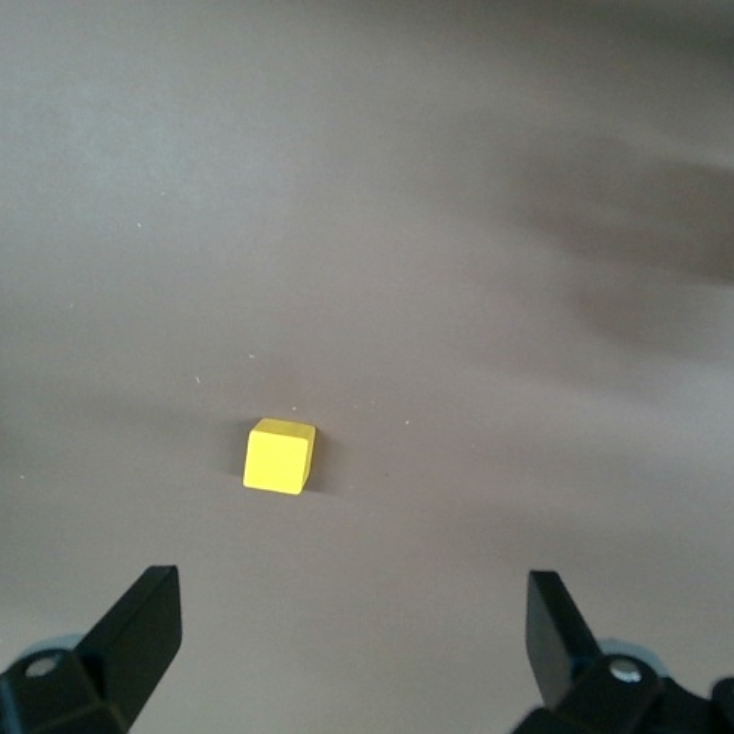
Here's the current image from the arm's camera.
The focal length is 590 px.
**How big is the sideways gap from the hand to the yellow block, and which way?
[a] right: 8.4 cm
[b] left: 8.4 cm**
b

**Tell me whether the jaws would still fall short of the yellow block once pushed 10 cm along their axis.
[a] No
[b] Yes**
b

